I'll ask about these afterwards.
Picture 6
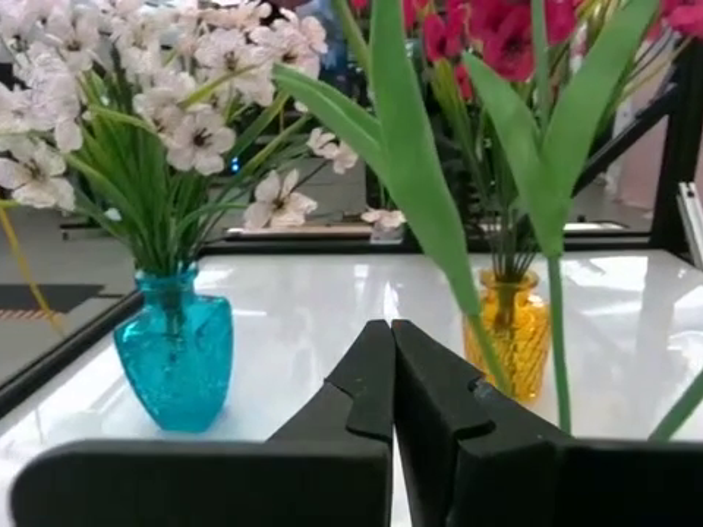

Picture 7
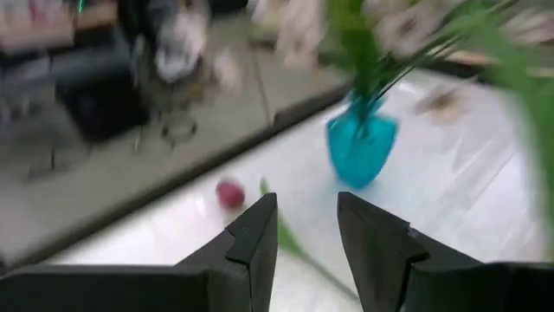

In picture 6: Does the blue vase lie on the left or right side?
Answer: Left.
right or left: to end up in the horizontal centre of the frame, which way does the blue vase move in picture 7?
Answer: Left.
